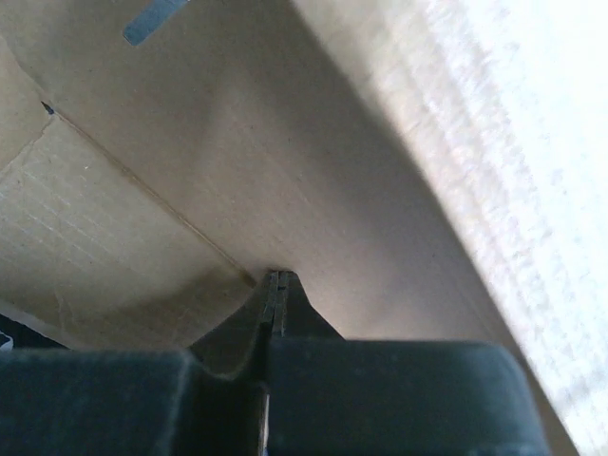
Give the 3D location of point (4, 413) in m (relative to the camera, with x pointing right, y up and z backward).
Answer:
(-0.022, -0.014, -0.029)

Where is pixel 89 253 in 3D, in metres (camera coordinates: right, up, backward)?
(-0.060, -0.007, -0.114)

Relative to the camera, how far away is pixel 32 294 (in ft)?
0.350

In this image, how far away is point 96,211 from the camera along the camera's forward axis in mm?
113

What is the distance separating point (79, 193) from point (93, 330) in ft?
0.130

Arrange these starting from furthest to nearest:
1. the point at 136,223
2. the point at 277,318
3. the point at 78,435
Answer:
1. the point at 136,223
2. the point at 277,318
3. the point at 78,435

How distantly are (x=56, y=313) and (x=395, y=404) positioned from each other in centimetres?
11.0

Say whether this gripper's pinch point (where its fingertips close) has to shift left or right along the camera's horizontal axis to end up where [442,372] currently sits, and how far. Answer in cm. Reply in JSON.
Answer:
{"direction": "right", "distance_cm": 2.0}

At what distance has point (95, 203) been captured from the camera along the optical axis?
0.113 metres

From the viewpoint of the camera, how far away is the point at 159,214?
0.404 ft

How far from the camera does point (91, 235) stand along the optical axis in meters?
0.113

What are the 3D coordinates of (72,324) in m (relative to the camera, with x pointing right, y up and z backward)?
(-0.065, -0.027, -0.114)

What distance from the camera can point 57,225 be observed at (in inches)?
4.26

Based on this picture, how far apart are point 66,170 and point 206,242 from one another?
0.045 m

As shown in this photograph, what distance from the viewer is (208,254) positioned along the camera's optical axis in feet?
0.442

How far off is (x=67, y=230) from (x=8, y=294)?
0.070 ft

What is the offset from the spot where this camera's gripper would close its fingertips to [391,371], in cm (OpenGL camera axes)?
(1.6, 0.8, 11.7)

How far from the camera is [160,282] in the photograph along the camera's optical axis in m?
0.126

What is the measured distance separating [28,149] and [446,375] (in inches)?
4.39

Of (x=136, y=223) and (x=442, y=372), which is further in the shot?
(x=136, y=223)

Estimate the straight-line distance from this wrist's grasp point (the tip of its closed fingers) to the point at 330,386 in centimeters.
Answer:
11.9

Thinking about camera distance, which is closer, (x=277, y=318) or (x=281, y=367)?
(x=281, y=367)

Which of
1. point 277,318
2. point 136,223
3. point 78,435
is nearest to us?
point 78,435

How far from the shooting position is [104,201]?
0.114 m

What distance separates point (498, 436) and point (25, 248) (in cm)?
11.5
